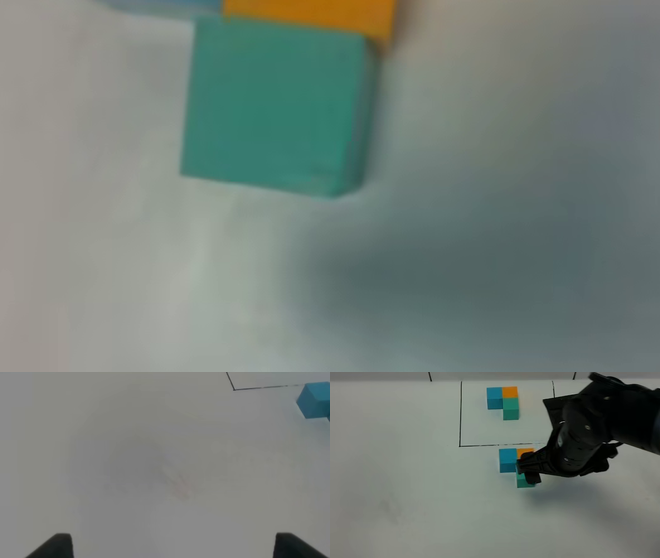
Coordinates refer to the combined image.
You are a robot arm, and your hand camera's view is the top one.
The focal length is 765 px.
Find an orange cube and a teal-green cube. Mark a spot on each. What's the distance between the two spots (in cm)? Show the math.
Orange cube: at (308, 7), depth ≈ 17.5 cm
Teal-green cube: at (277, 103), depth ≈ 17.8 cm
Gap across the image ≈ 2.3 cm
Depth gap = 17.8 − 17.5 = 0.3 cm
Total distance = √(gap across the image² + depth gap²) = √(2.3² + 0.3²) = 2.3 cm
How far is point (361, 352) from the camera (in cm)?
22.6
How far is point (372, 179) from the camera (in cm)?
21.9
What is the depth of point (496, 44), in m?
0.213
